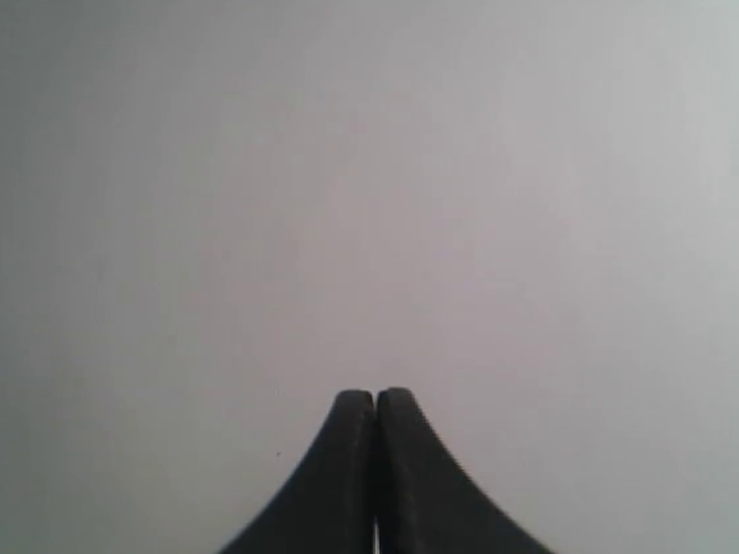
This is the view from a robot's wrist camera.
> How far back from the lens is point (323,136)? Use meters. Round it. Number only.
0.50
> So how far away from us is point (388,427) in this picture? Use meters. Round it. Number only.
0.10
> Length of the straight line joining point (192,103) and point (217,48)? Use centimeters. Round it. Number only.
5
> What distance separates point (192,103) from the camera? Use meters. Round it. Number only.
0.50
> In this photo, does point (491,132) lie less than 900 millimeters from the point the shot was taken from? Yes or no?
Yes
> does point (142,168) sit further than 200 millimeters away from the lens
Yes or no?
Yes
